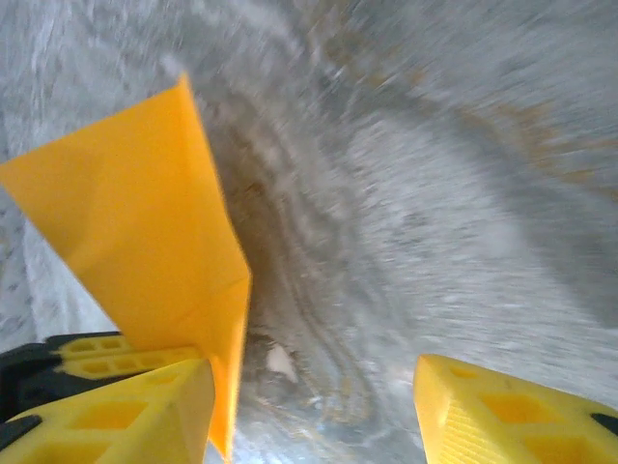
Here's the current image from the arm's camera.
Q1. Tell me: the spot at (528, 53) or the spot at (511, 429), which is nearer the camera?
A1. the spot at (511, 429)

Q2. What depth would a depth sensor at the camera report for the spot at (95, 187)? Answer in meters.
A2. around 0.160 m

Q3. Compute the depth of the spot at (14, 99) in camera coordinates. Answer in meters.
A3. around 0.453 m

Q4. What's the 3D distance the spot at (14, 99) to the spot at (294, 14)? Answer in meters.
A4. around 0.465 m

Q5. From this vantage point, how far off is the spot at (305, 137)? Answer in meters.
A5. around 0.164 m

